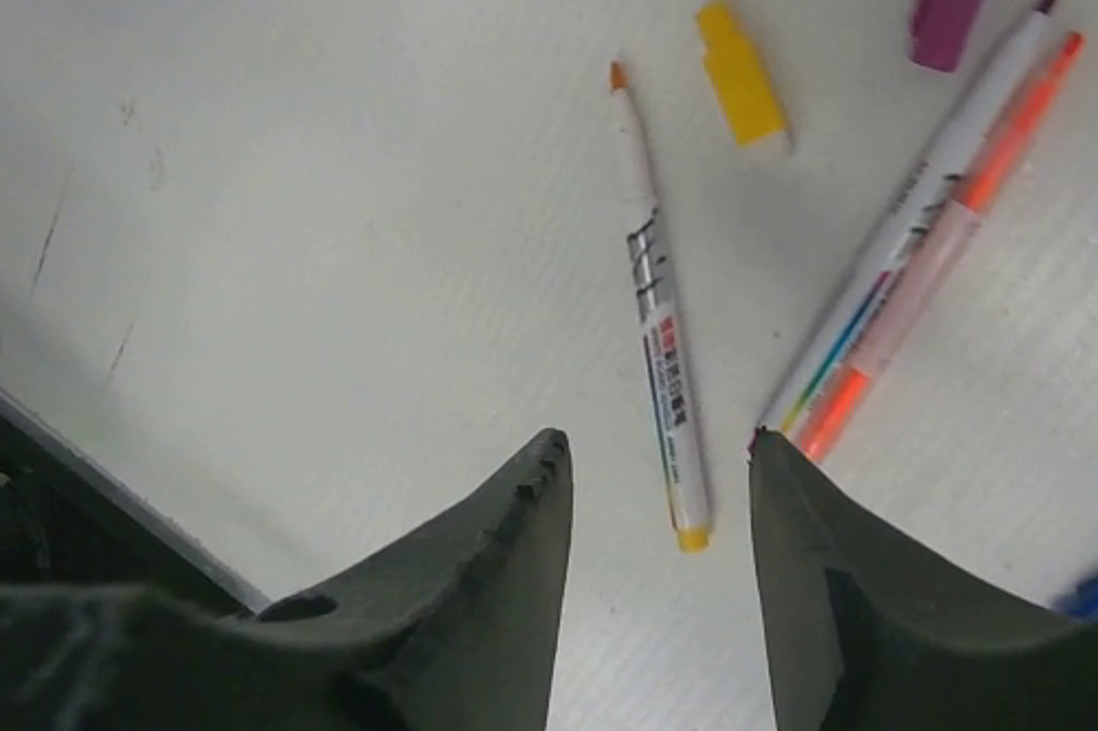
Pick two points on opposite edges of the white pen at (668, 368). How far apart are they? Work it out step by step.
True span ≈ 13.5 cm
Edge pixels: (617, 62), (698, 549)
Span in the image = √((698 − 617)² + (549 − 62)²) = 494 px
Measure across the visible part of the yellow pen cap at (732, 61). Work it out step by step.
True span ≈ 3.9 cm
Edge pixels: (708, 4), (770, 152)
Span in the image = √((770 − 708)² + (152 − 4)²) = 160 px
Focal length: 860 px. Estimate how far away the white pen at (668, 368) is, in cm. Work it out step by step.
Depth = focal length × true span ÷ span in the image = 860 × 13.5 ÷ 494 = 23.5 cm
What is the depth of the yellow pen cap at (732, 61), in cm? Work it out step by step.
Depth = focal length × true span ÷ span in the image = 860 × 3.9 ÷ 160 = 21.0 cm
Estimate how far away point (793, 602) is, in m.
0.098
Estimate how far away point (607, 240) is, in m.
0.236
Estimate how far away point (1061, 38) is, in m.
0.197
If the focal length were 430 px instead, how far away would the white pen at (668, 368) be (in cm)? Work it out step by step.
Depth = focal length × true span ÷ span in the image = 430 × 13.5 ÷ 494 = 11.8 cm
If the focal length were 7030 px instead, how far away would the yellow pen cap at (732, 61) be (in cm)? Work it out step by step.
Depth = focal length × true span ÷ span in the image = 7030 × 3.9 ÷ 160 = 171.4 cm
